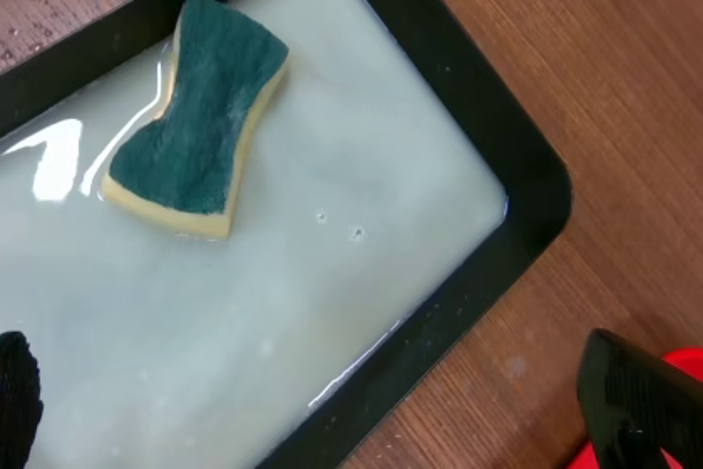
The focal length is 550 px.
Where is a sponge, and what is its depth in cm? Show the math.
Location: (171, 178)
Endpoints: (159, 222), (247, 17)
Span in pixels = √((247 - 159)² + (222 - 17)²) = 223 px
Real span ≈ 9.3 cm
Depth = focal length × real span / span in pixels = 550 × 9.3 / 223 = 22.9 cm
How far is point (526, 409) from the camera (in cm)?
26.9
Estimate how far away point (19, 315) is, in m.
0.211
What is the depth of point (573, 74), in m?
0.322
